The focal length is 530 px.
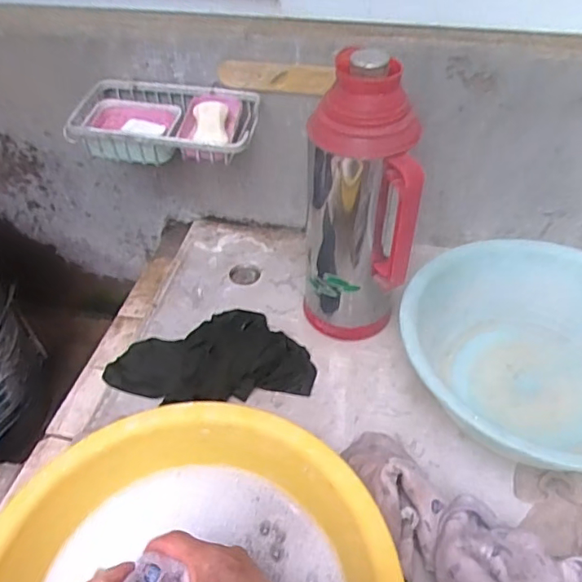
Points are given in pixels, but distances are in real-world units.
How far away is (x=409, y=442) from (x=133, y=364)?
36.9cm

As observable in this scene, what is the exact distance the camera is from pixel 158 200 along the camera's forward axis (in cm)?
94.6

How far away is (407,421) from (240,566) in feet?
1.162

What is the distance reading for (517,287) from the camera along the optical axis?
748 millimetres

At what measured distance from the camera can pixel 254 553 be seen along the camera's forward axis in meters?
0.505

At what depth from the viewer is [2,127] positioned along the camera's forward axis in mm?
908

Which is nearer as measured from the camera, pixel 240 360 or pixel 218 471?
pixel 218 471

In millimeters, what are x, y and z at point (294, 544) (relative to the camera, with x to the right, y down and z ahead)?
(4, 244, 513)

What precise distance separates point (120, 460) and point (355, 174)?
0.388 m

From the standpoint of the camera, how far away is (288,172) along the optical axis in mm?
839

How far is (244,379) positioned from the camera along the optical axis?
2.213 feet

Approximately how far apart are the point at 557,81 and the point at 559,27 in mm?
62

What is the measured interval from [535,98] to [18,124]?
0.804 metres

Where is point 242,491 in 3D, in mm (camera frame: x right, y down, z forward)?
(-50, 206, 547)

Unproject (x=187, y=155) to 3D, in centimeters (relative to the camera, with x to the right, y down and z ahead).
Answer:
(-14.0, -18.3, 71.5)

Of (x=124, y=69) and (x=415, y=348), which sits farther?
(x=124, y=69)

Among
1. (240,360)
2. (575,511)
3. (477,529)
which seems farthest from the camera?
(240,360)

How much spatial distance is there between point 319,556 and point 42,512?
257 millimetres

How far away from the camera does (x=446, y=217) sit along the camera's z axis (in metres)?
0.838

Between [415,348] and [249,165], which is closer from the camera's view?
[415,348]

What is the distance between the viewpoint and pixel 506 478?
60.5cm

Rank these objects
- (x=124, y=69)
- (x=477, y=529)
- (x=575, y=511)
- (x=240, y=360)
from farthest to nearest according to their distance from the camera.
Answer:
(x=124, y=69), (x=240, y=360), (x=575, y=511), (x=477, y=529)

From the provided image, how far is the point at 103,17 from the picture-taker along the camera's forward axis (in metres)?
0.723
